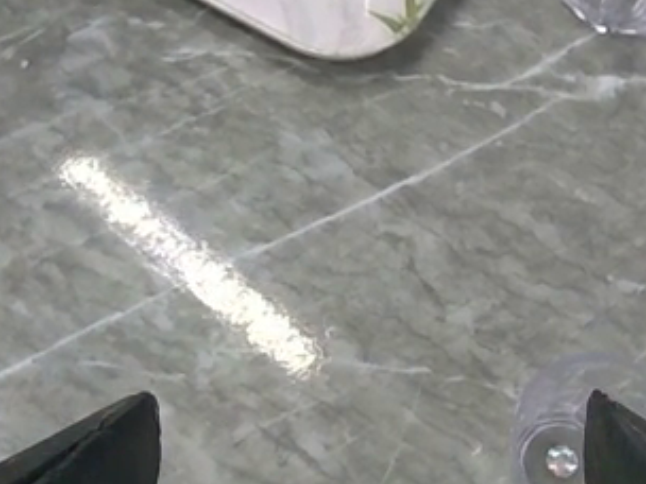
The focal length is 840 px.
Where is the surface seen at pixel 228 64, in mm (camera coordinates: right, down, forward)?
(-45, -86, 421)

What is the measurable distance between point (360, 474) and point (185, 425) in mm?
77

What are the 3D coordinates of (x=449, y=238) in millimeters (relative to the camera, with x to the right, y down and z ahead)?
(58, -1, 381)

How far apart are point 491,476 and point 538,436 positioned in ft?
0.088

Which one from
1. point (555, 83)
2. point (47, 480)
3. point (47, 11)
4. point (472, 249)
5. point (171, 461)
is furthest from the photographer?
point (47, 11)

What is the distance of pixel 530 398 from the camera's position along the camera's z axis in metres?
0.352

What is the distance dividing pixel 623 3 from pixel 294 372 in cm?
24.5

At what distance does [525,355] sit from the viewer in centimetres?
36.0

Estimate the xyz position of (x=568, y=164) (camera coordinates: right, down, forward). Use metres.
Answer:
(0.116, -0.037, 0.392)

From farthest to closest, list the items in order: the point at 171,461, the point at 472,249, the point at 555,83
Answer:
the point at 555,83 → the point at 472,249 → the point at 171,461

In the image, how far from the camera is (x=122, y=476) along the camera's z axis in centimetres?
13.0

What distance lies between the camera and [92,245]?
389mm

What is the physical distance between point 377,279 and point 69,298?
13.7 centimetres

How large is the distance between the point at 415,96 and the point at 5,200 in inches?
7.77

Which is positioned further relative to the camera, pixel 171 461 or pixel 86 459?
pixel 171 461

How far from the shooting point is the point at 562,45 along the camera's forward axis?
417 mm

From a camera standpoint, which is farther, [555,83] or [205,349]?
[555,83]

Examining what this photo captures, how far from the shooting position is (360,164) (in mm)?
398

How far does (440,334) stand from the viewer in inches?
14.37

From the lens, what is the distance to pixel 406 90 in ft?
1.348

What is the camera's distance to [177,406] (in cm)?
36.0

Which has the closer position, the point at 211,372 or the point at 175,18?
the point at 211,372
